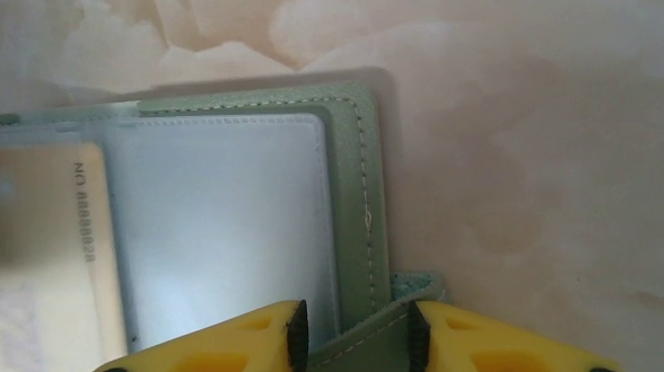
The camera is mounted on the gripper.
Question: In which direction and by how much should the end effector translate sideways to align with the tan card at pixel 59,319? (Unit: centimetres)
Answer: 8.0 cm left.

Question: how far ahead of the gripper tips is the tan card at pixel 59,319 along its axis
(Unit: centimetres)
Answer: Around 1.8 cm.

